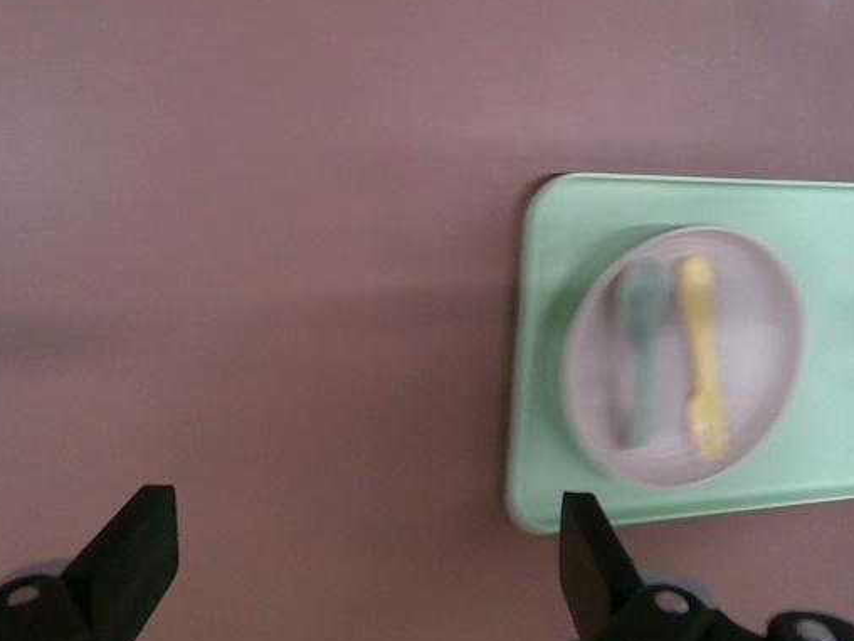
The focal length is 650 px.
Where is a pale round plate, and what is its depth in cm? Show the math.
Position in the image: (759, 307)
Opposite edges: (682, 229), (682, 485)
Apparent span = 485 − 229 = 256 px
Real span ≈ 19.4 cm
Distance from the camera = focal length × real span ÷ apparent span = 650 × 19.4 ÷ 256 = 49.3 cm
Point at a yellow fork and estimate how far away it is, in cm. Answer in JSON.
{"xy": [705, 413], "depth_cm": 48.9}
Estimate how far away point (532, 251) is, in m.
0.447
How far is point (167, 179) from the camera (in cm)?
39.0
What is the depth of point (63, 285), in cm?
38.6
